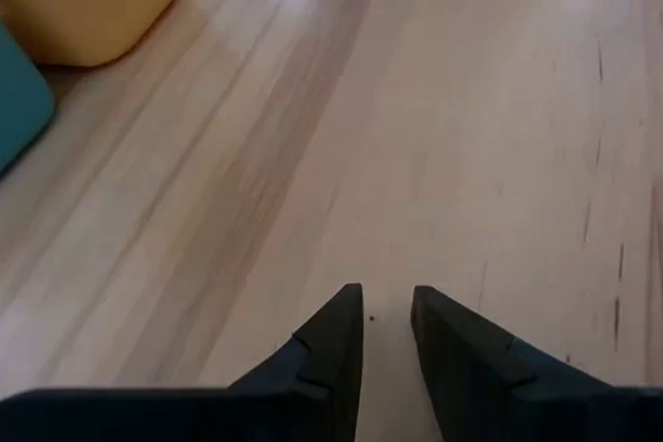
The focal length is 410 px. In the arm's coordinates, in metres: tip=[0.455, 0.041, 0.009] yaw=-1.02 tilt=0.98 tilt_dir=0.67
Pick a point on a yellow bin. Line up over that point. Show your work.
Yellow bin: at (72, 32)
Where the gripper would land: (389, 310)
Error right in the image ≈ -0.140 m
Error up in the image ≈ 0.141 m
Image right, in the arm's axes = (cos(yaw), sin(yaw)) = (cos(-1.02), sin(-1.02)) = (0.523, -0.852)
Image up, in the arm's axes = (-sin(yaw), cos(yaw)) = (0.852, 0.523)
Move = error right × image right + error up × image up = -0.140 × (0.523, -0.852) + 0.141 × (0.852, 0.523) = (0.047, 0.193) m
Target = tip + move = (0.455, 0.041) + (0.047, 0.193) = (0.502, 0.234) m
Distance to move = √(0.047² + 0.193²) = 0.199 m
Lined up already (within 0.02 m)? 0.199 ≥ 0.02, so no
